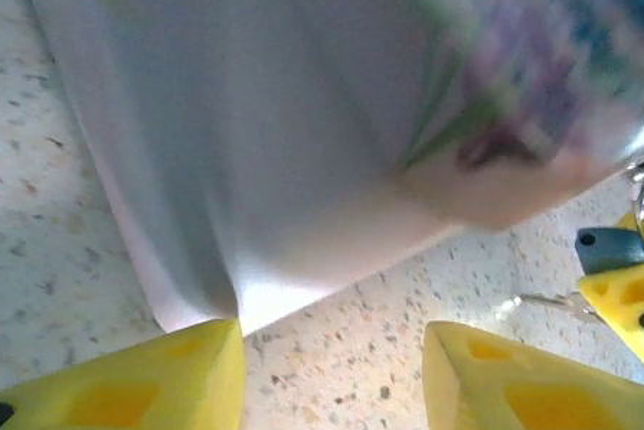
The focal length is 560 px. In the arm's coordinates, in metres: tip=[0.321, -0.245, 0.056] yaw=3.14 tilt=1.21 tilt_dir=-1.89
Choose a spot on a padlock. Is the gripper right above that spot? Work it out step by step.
Padlock: pixel (607, 250)
Going straight down, the gripper lands at: (199, 392)
Gap right in the image ≈ 0.102 m
Gap up in the image ≈ 0.047 m
Image right, in the arm's axes = (cos(yaw), sin(yaw)) = (cos(3.14), sin(3.14)) = (-1.000, 0.002)
Image up, in the arm's axes = (-sin(yaw), cos(yaw)) = (-0.002, -1.000)
Move = gap right · image right + gap up · image up = 0.102 · (-1.000, 0.002) + 0.047 · (-0.002, -1.000) = (-0.102, -0.047) m
New position = tip + move = (0.321, -0.245) + (-0.102, -0.047) = (0.219, -0.292) m
Distance to move = √((-0.102)² + (-0.047)²) = 0.112 m
Lined up (within 0.02 m)? 0.112 ≥ 0.02, so no
